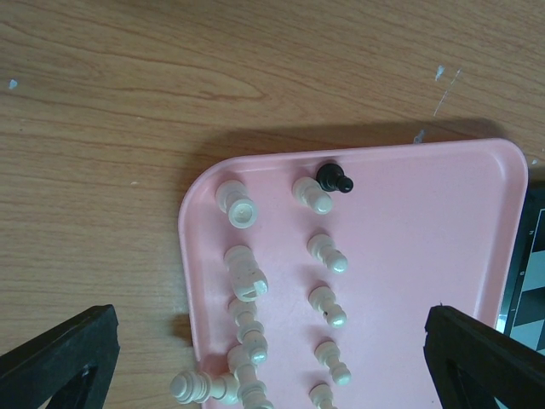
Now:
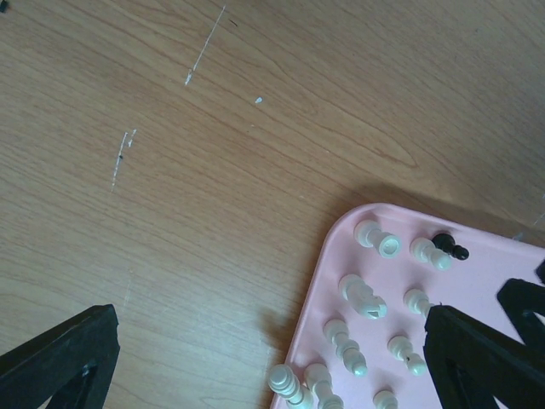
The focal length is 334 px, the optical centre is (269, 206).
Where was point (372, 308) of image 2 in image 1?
[246, 290]
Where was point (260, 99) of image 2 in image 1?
[14, 82]
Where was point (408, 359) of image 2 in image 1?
[326, 313]
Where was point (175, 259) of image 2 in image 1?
[17, 304]
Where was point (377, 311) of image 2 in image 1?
[254, 291]
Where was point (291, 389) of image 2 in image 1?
[201, 392]
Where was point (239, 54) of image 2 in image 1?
out of view
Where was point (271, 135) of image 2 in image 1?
[55, 123]
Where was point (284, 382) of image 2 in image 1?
[186, 391]
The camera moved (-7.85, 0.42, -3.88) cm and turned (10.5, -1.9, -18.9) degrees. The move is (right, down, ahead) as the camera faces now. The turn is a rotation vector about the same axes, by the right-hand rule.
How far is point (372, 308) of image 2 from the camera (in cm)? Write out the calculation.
Match in image 1: (246, 290)
Lens distortion: small
Without the rotation = (246, 290) rotated by (-10.5, 1.9, 18.9) degrees = (218, 346)
Shift in x = 218 − 372 = -154 px
Pixels from centre = 218 − 269 = -51 px
Depth = (focal length × move right − pixels from centre × move ahead) / shift = (334 × (-7.85) − (-51) × (-3.88)) / (-154) = (-2621.9 − 197.88) / (-154) = -2819.78 / (-154) = 18.3 cm
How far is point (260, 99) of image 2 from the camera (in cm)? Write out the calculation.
Match in image 1: (14, 82)
Lens distortion: small
Without the rotation = (14, 82) rotated by (-10.5, 1.9, 18.9) degrees = (86, 83)
Shift in x = 86 − 260 = -174 px
Pixels from centre = 86 − 269 = -183 px
Depth = (focal length × move right − pixels from centre × move ahead) / shift = (334 × (-7.85) − (-183) × (-3.88)) / (-174) = (-2621.9 − 710.04) / (-174) = -3331.94 / (-174) = 19.1 cm
